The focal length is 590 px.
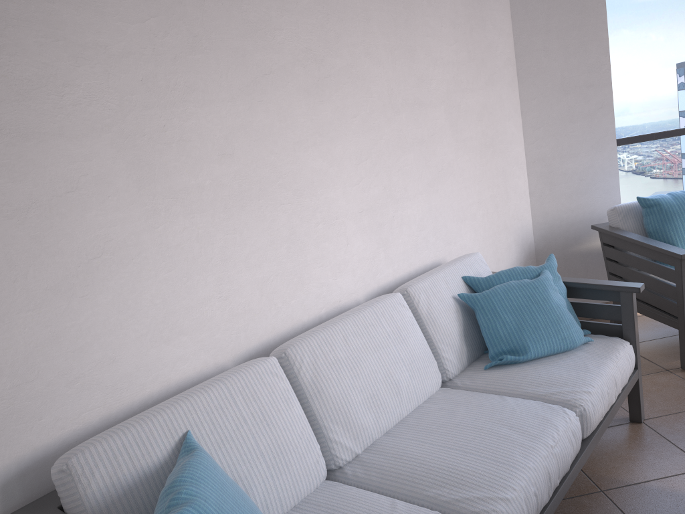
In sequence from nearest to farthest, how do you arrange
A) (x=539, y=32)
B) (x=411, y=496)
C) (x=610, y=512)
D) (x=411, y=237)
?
(x=411, y=496) < (x=610, y=512) < (x=411, y=237) < (x=539, y=32)

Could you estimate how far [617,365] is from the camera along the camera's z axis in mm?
2226

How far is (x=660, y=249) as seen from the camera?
9.54ft

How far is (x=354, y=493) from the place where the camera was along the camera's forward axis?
5.29 feet

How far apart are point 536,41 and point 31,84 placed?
9.74ft

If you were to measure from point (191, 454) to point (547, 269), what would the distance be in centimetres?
172

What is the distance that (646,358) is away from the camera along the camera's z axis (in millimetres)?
3126

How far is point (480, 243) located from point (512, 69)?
3.63 feet

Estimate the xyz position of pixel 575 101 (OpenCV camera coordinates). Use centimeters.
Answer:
(141, -94, 360)

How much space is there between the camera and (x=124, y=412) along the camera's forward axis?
5.12 feet

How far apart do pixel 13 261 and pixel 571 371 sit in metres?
1.81

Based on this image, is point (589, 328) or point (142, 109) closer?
point (142, 109)

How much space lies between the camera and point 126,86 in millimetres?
1572

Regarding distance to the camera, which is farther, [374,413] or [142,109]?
[374,413]

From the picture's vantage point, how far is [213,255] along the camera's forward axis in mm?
1789

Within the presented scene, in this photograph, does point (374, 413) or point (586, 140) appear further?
point (586, 140)

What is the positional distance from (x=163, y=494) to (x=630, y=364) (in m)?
1.87

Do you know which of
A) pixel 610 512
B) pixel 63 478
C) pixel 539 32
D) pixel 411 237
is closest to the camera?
pixel 63 478

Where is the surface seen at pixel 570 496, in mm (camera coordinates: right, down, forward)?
(804, 846, 2093)

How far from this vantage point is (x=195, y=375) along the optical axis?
1.73 metres

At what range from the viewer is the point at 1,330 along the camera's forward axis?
1.33 meters

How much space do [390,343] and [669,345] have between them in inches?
79.7

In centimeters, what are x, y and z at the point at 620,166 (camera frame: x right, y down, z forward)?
(190, -62, 406)
